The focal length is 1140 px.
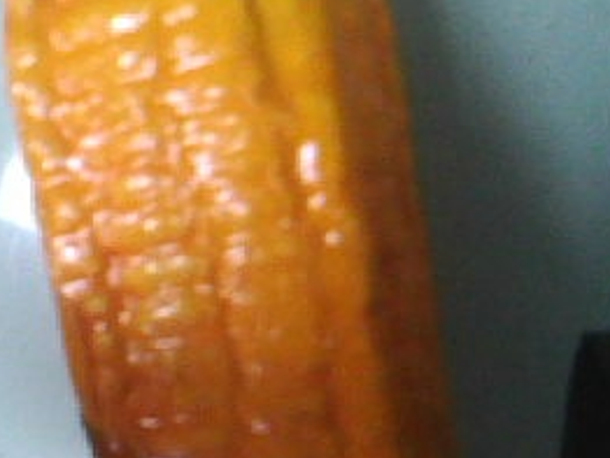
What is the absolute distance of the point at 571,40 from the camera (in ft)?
0.46

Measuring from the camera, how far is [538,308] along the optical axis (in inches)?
5.76

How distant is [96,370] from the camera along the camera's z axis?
120 millimetres

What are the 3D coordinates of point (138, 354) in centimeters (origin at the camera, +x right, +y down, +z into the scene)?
(-1.7, 1.3, 11.7)

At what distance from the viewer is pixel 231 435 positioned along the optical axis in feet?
0.38

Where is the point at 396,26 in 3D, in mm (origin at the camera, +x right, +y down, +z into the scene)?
(12, -25, 143)

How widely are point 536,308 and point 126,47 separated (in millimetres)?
64

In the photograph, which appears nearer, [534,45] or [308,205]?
[308,205]

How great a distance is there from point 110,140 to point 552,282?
61 mm

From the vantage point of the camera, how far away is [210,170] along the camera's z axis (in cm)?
11.3

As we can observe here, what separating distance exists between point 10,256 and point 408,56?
0.06m

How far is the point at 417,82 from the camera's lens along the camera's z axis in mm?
144

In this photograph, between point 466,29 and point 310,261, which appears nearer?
point 310,261

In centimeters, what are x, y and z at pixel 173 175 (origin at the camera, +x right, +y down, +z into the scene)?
(-1.3, -0.5, 11.4)

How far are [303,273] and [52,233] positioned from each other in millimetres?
27

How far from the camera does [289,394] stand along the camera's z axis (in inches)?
4.56

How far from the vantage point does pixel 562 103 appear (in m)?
0.14

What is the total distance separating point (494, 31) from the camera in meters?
0.14

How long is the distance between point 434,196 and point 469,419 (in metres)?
0.03

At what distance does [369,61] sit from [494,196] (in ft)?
0.11

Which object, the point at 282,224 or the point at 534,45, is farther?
the point at 534,45
